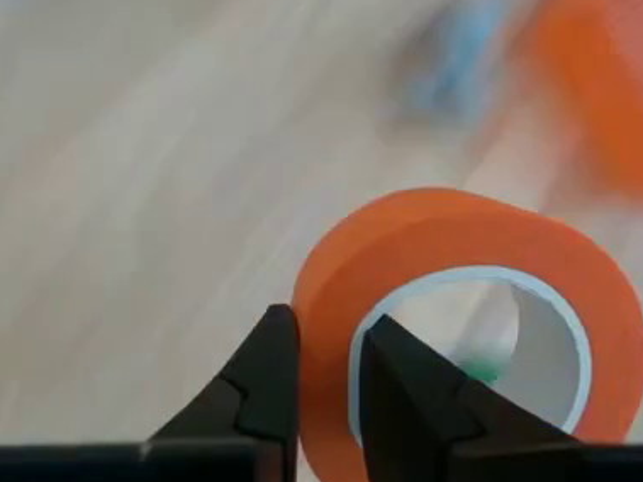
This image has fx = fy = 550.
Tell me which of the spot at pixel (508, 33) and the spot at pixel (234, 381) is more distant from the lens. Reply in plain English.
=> Of the spot at pixel (508, 33) and the spot at pixel (234, 381), the one sitting further away is the spot at pixel (508, 33).
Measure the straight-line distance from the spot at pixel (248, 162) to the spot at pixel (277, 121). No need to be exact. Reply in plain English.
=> Between the spot at pixel (248, 162) and the spot at pixel (277, 121), the distance is 21 mm.
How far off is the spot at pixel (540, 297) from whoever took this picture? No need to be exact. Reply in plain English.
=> The z-distance from the camera to the spot at pixel (540, 297) is 99 mm.
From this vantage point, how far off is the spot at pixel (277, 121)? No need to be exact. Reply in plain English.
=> The spot at pixel (277, 121) is at a depth of 211 mm.
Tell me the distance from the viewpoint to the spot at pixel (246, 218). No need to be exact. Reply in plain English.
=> The distance between the lens and the spot at pixel (246, 218) is 203 mm.
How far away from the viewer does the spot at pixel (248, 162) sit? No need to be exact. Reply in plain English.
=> From where the picture was taken, the spot at pixel (248, 162) is about 204 mm away.
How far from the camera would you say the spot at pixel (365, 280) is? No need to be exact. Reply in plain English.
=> The picture puts the spot at pixel (365, 280) at a depth of 93 mm.
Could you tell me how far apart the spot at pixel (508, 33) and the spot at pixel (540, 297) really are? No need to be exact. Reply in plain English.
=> The estimated distance from the spot at pixel (540, 297) to the spot at pixel (508, 33) is 227 mm.
